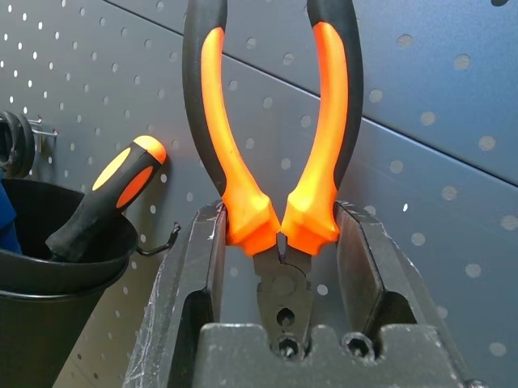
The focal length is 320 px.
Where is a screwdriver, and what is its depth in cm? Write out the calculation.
Position in the image: (133, 167)
Edges: (92, 190), (120, 213)
Apparent size = √((120 - 92)² + (213 - 190)²) = 36 px
Real size ≈ 2.1 cm
Distance from the camera = focal length · real size / apparent size = 320 · 2.1 / 36 = 18.7 cm
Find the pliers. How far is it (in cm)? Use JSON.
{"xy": [285, 295], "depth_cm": 14.5}
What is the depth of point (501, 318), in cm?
13.7
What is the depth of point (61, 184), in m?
0.28
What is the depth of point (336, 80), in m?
0.12
